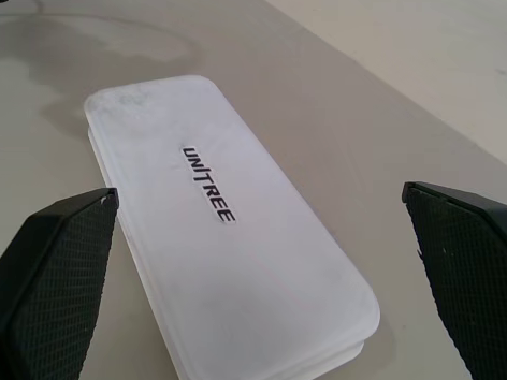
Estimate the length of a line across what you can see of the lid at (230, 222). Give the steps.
Physical size: about 9.1 cm
Endpoints: (139, 269), (295, 190)
Size in the image = sqrt((295 - 139)^2 + (269 - 190)^2) = 175 px
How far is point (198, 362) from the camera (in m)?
0.159
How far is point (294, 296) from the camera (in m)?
0.178
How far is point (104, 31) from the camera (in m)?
0.376
